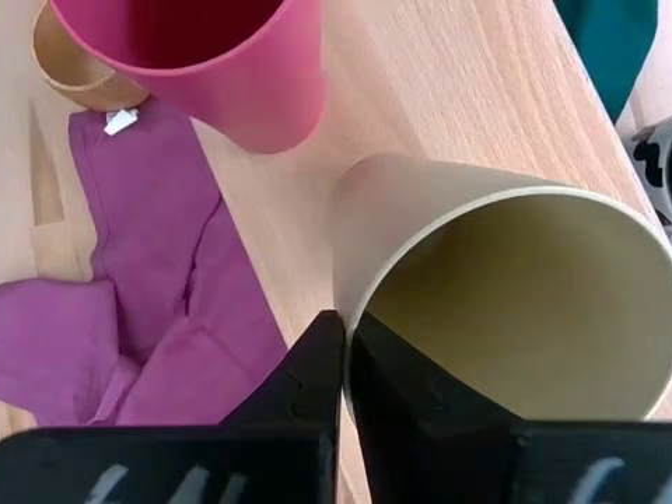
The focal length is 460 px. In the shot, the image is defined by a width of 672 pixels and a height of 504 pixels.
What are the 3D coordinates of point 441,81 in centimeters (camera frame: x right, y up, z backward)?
(5.5, 8.9, -24.0)

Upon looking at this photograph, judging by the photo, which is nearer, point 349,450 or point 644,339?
point 644,339

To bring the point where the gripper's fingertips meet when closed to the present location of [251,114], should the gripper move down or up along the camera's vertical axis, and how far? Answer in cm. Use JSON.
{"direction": "up", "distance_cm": 6.8}

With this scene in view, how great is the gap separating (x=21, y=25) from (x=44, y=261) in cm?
22.3

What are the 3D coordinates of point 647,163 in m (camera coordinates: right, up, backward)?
(0.204, 0.058, -0.310)

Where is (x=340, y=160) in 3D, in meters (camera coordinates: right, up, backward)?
(0.002, 0.049, -0.243)

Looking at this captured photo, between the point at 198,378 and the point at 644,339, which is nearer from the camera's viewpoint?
the point at 644,339

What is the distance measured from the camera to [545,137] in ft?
0.779

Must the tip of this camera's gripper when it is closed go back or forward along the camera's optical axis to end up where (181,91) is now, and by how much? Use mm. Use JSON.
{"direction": "forward", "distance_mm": 20}

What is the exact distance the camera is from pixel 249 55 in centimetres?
11.9

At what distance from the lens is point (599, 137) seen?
9.31 inches

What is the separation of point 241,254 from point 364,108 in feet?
0.594

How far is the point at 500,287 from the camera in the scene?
156mm

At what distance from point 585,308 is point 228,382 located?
1.023 feet

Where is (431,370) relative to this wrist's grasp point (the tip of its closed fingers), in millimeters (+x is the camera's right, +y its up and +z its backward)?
(12, -1, 34)

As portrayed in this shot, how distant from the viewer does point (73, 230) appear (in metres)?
0.399

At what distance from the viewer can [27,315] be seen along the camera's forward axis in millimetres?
388

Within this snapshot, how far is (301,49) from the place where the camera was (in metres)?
0.148

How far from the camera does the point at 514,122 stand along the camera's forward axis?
0.238 m

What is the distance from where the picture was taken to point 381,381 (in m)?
0.074

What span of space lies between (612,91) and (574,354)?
0.922ft

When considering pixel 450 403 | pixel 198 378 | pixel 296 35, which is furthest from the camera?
pixel 198 378

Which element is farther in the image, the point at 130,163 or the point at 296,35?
the point at 130,163

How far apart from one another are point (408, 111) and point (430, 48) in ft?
0.114

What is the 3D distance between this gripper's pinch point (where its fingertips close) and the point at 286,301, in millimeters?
136

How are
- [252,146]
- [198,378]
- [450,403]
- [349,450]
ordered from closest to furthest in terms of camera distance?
[450,403] < [252,146] < [349,450] < [198,378]

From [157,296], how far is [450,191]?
33.3 centimetres
